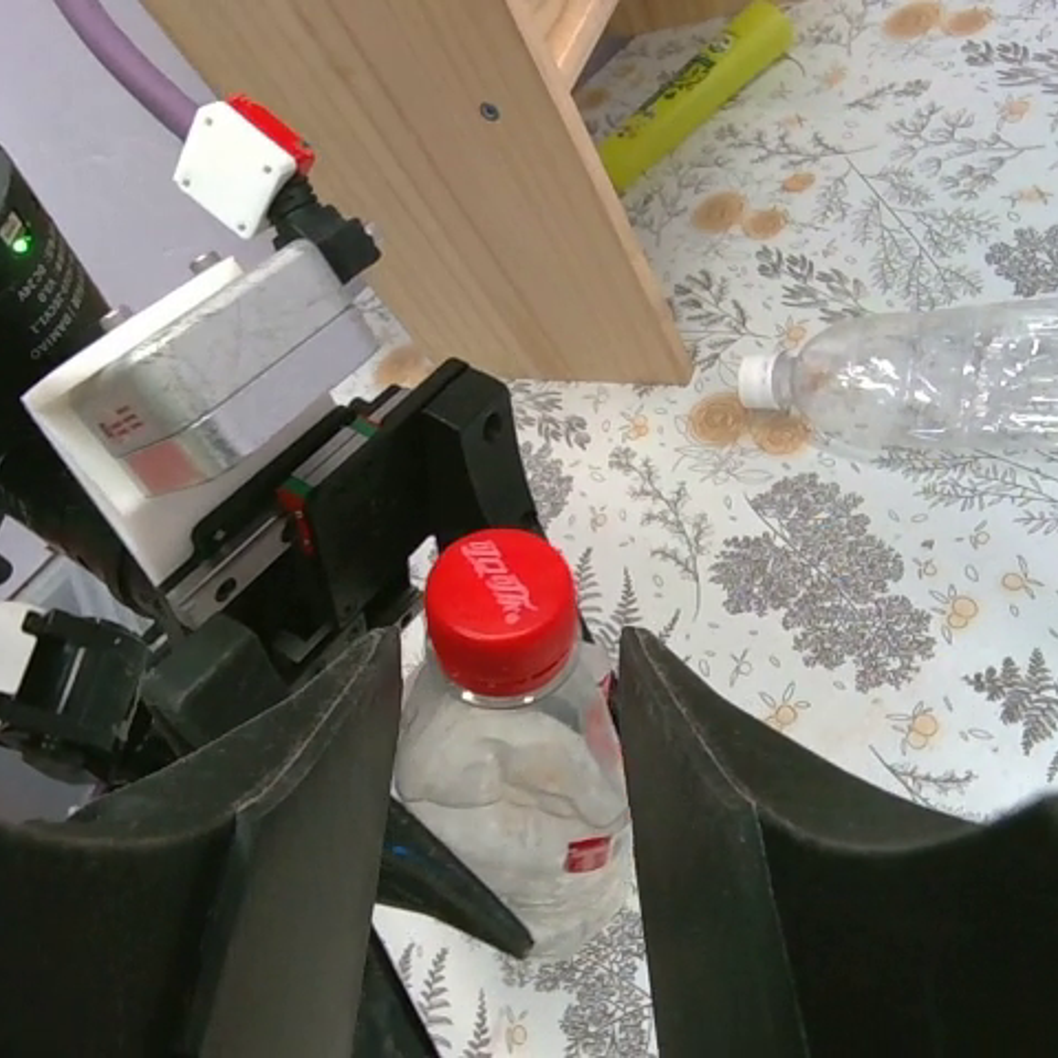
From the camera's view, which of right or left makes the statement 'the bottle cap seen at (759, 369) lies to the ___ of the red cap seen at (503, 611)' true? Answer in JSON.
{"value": "right"}

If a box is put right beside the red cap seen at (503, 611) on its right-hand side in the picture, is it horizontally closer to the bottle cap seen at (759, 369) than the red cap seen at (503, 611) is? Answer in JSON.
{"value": "yes"}

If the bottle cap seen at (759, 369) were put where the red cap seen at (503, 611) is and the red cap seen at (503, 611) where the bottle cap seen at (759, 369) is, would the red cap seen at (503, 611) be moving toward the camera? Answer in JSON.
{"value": "no"}

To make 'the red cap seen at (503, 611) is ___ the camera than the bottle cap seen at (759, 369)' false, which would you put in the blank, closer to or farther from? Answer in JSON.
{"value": "farther from"}

